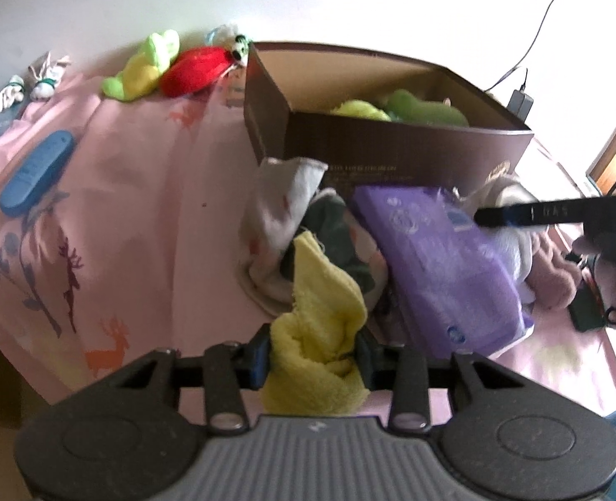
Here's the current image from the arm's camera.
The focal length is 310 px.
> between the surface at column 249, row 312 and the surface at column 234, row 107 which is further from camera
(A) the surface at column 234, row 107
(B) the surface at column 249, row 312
A
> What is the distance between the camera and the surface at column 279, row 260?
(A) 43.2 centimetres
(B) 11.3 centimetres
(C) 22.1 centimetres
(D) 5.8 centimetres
C
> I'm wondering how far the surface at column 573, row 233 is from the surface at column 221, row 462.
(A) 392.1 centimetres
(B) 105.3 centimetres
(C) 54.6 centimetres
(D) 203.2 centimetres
C
